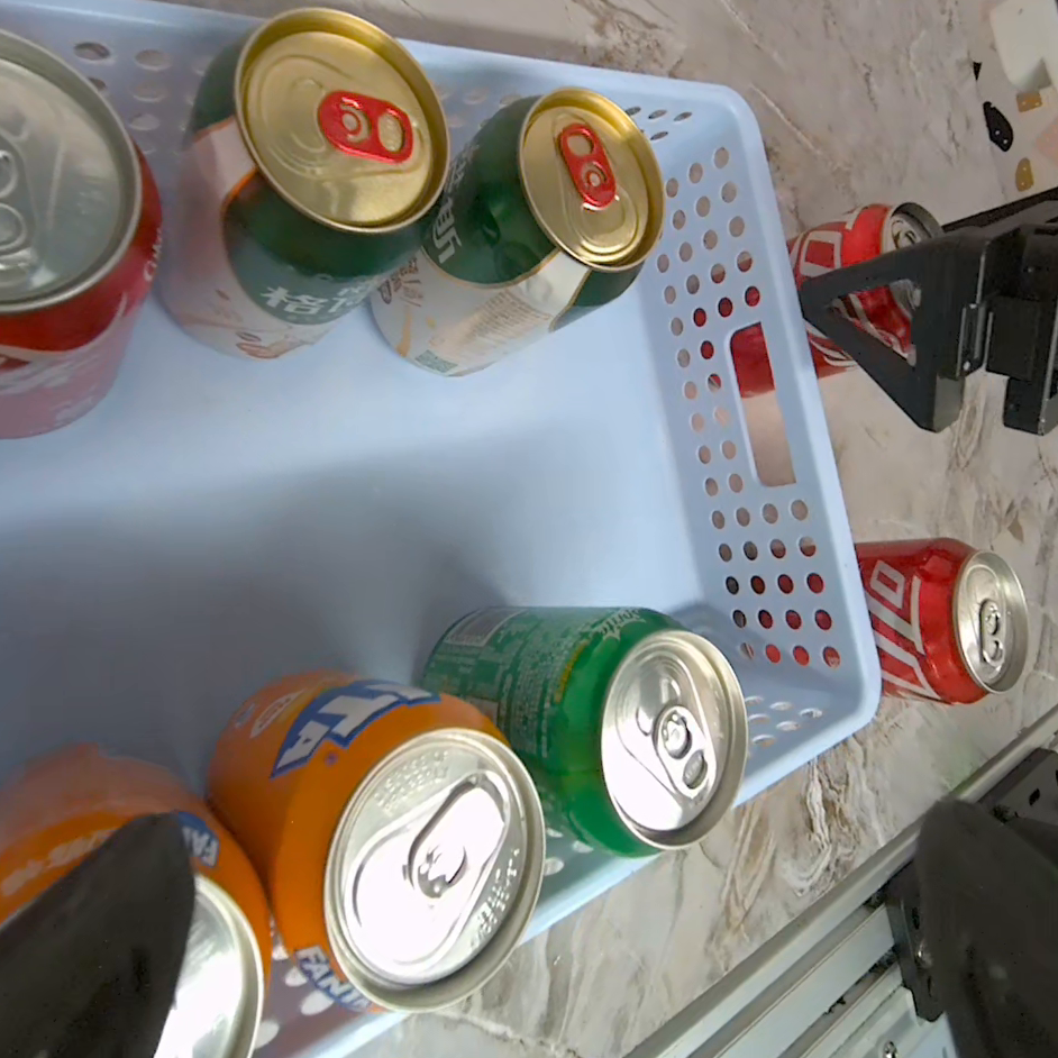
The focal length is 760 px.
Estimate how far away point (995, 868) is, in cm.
7.9
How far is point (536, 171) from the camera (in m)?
0.21
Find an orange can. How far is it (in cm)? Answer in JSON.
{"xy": [374, 790], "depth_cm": 16.4}
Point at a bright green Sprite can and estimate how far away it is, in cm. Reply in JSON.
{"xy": [613, 695], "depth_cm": 20.1}
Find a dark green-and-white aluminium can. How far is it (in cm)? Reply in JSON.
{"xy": [546, 224], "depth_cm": 20.9}
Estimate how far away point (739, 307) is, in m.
0.33
